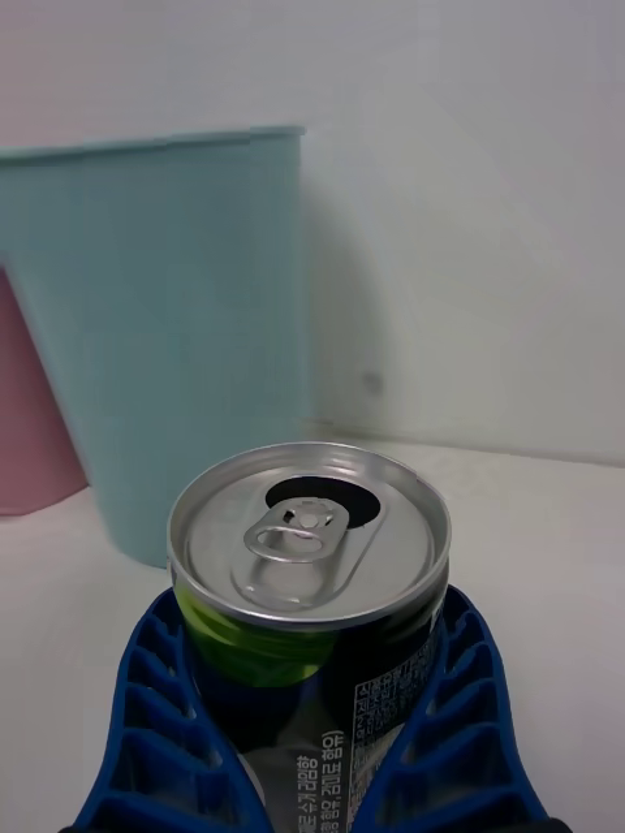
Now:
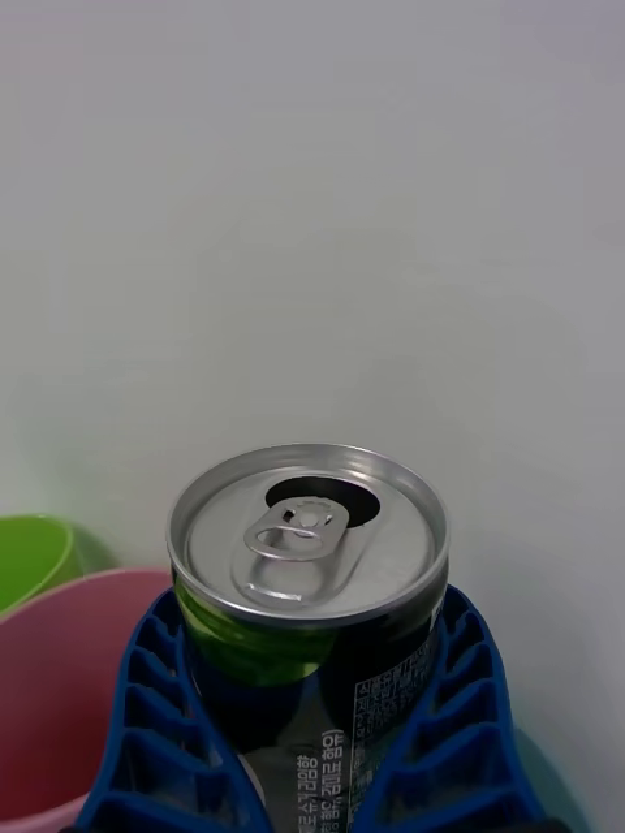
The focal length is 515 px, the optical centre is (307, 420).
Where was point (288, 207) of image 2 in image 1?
out of view
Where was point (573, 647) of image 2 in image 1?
[295, 81]
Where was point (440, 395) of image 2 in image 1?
out of view
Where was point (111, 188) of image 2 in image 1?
out of view
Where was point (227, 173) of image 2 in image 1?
out of view
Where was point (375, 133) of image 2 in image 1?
out of view
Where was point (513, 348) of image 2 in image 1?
out of view
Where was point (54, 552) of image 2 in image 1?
out of view
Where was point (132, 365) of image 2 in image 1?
out of view
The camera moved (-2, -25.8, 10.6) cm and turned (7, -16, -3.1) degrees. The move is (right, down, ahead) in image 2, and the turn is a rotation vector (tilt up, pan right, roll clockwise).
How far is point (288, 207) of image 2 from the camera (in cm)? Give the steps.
In image 1: out of view, so can't triangulate
Depth ≈ 21.1 cm
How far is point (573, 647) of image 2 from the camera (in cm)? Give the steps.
In image 1: (295, 81)
Lens distortion: small
Without the rotation = (295, 81) rotated by (-7, 16, 3.1) degrees = (454, 158)
Shift in y = 158 - 647 = -489 px
Pixels from centre = 158 - 420 = -262 px
Depth = (focal length · move down - pixels from centre · move ahead) / shift = (515 · (-25.8) - (-262) · 10.6) / (-489) = (-13287 - (-2777.2)) / (-489) = -10509.8 / (-489) = 21.5 cm
